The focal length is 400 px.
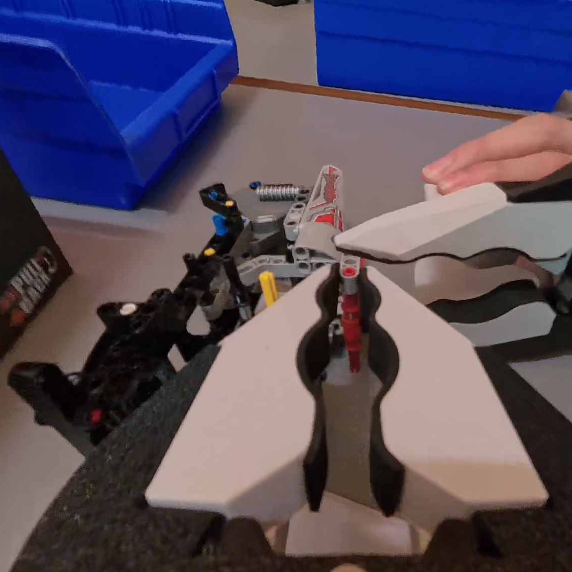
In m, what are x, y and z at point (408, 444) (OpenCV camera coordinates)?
(0.023, 0.029, 0.069)

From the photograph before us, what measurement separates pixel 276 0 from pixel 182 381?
75.3 centimetres

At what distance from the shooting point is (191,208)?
30.7 centimetres

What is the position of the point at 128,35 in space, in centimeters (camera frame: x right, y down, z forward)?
(-13.4, -22.1, 41.1)

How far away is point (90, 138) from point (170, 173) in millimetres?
82

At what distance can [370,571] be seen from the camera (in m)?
0.048

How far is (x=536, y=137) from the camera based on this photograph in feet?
0.549

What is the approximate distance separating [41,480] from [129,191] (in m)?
0.181

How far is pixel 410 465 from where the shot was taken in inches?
2.54

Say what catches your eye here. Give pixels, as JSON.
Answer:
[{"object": "red axle", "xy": [351, 319]}]

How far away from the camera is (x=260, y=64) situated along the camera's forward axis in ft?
1.668

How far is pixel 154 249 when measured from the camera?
0.275 m

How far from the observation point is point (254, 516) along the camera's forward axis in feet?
0.210

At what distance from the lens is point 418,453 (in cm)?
6.7
